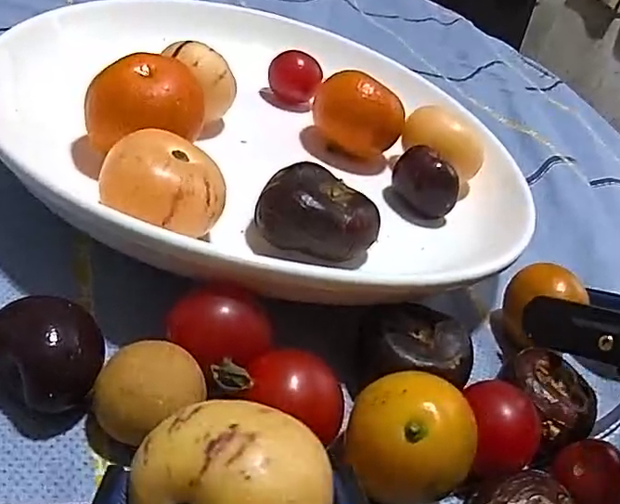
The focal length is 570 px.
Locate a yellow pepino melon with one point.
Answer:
[232, 497]

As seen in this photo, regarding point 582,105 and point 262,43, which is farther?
point 582,105

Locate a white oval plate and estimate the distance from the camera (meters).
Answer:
(32, 102), 0.222 meters

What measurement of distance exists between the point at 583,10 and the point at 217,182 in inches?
71.26

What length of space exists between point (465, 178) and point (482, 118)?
183mm

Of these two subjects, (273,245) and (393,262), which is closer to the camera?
(273,245)

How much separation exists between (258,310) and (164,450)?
2.41 inches

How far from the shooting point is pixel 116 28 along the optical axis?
0.29 metres

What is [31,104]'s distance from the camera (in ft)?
0.72

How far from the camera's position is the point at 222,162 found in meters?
0.24

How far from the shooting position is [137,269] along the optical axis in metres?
0.19

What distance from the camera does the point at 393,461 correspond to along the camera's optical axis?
0.13 meters

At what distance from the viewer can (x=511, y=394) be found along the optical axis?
164mm

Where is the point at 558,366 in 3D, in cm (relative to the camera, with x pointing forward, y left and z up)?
(19.2, -9.1, -3.8)

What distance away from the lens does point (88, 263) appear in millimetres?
185

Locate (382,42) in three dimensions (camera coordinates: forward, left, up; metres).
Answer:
(0.517, -0.073, 0.200)

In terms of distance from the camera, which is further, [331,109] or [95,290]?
[331,109]

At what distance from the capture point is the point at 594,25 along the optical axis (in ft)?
5.02

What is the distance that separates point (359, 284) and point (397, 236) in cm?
8.7
